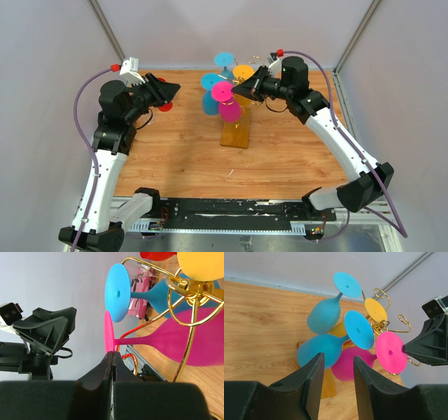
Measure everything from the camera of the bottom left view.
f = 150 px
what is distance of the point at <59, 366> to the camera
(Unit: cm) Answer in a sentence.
The z-distance from the camera to the point at <59, 366> is 81.4 centimeters.

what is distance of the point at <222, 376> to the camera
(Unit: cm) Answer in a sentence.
The z-distance from the camera to the point at <222, 376> is 38.5 centimeters.

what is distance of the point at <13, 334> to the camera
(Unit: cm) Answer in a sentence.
The z-distance from the camera to the point at <13, 334> is 67.7 centimeters.

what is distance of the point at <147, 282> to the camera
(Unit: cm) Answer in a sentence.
The z-distance from the camera to the point at <147, 282> is 63.4 centimeters.

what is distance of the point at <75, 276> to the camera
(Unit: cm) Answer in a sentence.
The z-distance from the camera to the point at <75, 276> is 67.0 centimeters.

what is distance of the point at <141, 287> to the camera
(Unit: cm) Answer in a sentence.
The z-distance from the camera to the point at <141, 287> is 66.2 centimeters.

